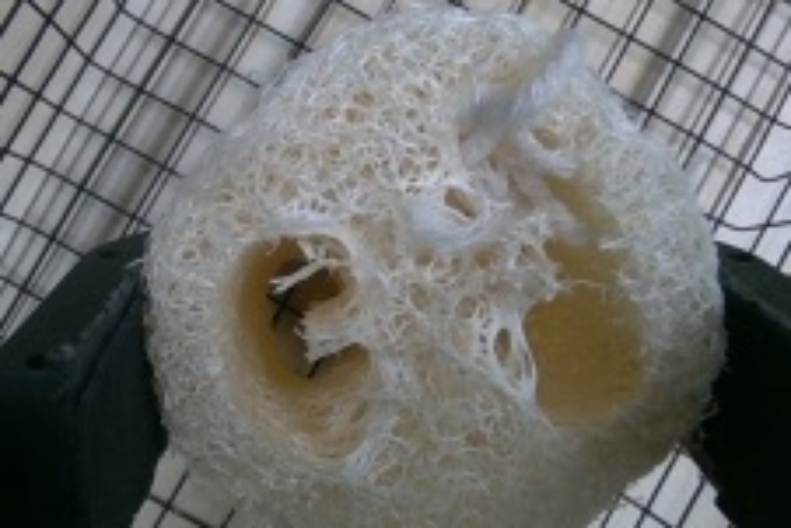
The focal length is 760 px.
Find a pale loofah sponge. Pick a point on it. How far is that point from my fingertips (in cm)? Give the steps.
Where the fingertips would meet: at (411, 285), depth ≈ 11.4 cm
Pale loofah sponge: at (432, 264), depth ≈ 7.3 cm
Ahead = object depth − fingertip depth = 7.3 − 11.4 = -4.1 cm
Right of the fingertips ≈ -0.1 cm
Down from the fingertips ≈ -0.5 cm
Distance = √(ahead² + right² + down²) = √((-4.1)² + (-0.1)² + (-0.5)²) = 4.1 cm
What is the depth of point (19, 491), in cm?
6.7
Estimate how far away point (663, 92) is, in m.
0.18
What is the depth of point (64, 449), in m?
0.07
